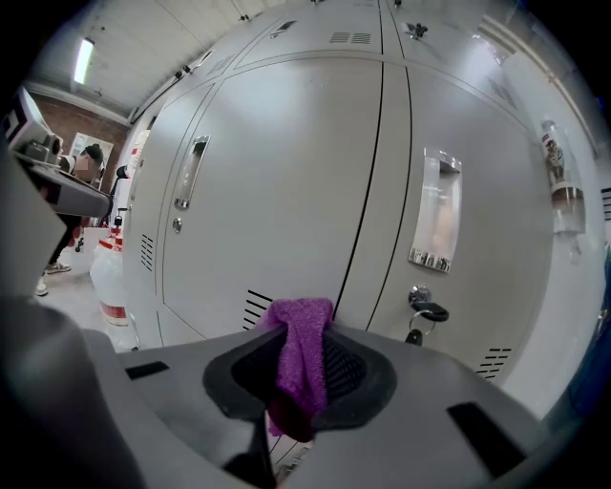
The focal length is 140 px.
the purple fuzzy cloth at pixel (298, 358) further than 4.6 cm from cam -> Yes
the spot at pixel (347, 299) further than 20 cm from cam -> No
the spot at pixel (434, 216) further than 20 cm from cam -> No
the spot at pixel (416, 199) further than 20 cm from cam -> No
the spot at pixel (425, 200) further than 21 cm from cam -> No
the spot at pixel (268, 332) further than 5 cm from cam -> Yes
